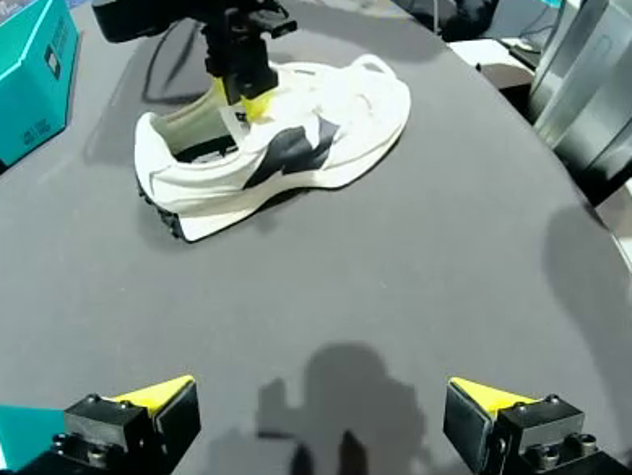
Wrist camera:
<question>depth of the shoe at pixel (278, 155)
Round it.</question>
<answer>28 cm</answer>
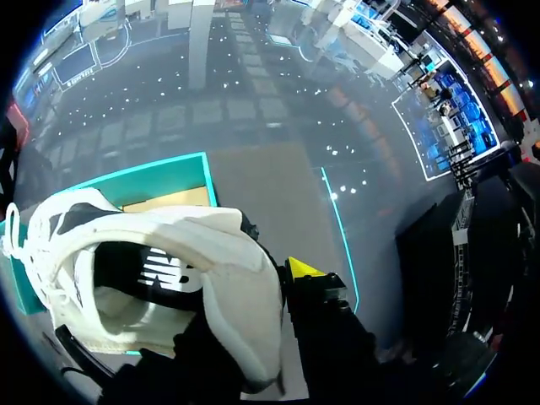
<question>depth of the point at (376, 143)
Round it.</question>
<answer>65 cm</answer>
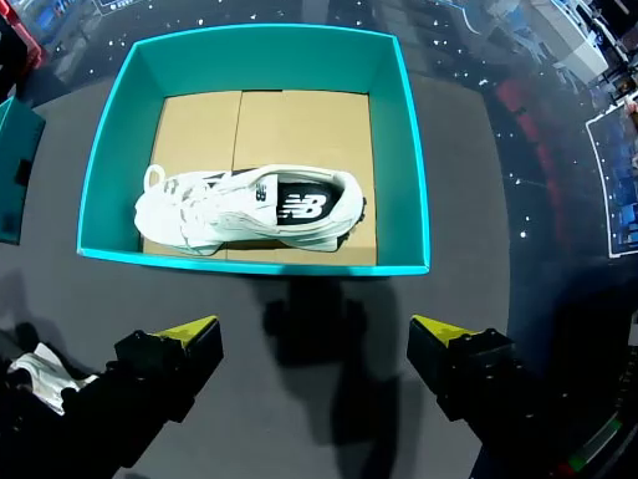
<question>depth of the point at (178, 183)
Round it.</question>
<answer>29 cm</answer>
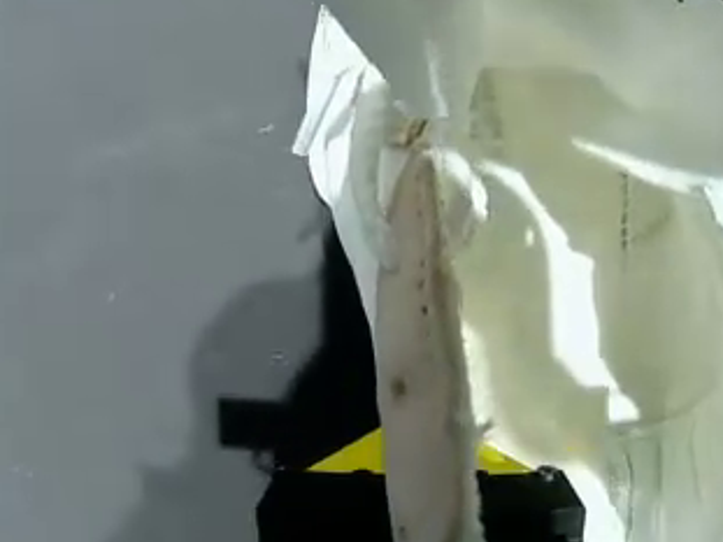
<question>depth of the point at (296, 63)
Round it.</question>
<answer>17 cm</answer>
